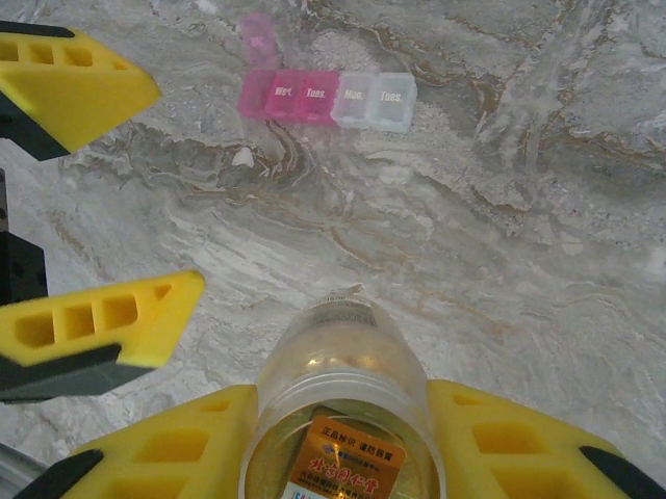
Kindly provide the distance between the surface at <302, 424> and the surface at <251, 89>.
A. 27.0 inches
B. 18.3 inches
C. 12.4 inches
C.
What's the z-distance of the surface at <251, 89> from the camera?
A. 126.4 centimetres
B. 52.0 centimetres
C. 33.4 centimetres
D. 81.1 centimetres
C.
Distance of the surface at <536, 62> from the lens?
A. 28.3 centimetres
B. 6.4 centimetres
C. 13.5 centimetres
A.
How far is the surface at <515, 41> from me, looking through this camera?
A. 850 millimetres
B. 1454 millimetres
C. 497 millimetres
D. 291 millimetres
D.
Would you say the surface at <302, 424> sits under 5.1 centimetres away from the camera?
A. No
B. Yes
A.
